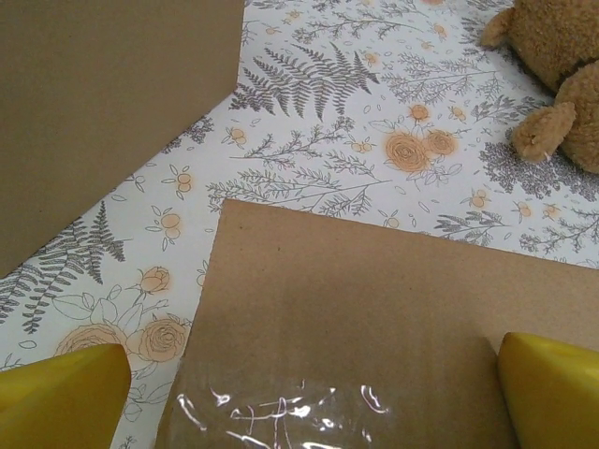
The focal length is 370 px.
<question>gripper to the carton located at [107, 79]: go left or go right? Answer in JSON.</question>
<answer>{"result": "left"}</answer>
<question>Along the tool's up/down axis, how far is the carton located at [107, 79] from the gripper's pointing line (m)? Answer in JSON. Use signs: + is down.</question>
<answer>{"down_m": -0.058}</answer>
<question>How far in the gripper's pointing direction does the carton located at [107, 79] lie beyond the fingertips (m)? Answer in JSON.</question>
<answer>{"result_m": 0.139}</answer>
